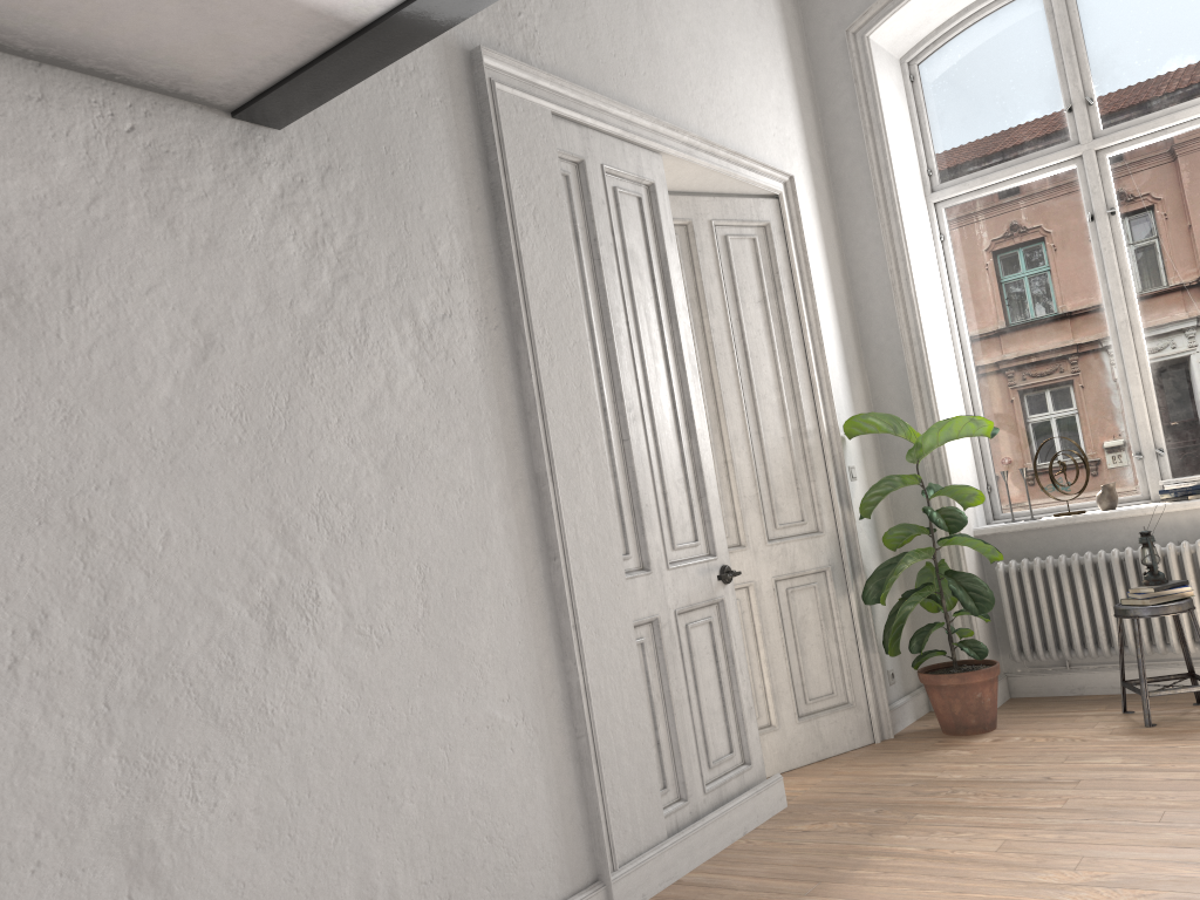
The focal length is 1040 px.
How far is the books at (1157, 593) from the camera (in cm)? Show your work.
Opposite edges: (1121, 599), (1192, 596)
Real size ≈ 33.2 cm
Size in pixels = √((1192 - 1121)² + (599 - 596)²) = 71 px
Distance = focal length × real size / size in pixels = 1040 × 33.2 / 71 = 486.3 cm
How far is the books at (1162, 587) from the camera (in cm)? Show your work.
Opposite edges: (1128, 594), (1189, 582)
Real size ≈ 28.9 cm
Size in pixels = √((1189 - 1128)² + (594 - 582)²) = 62 px
Distance = focal length × real size / size in pixels = 1040 × 28.9 / 62 = 484.8 cm
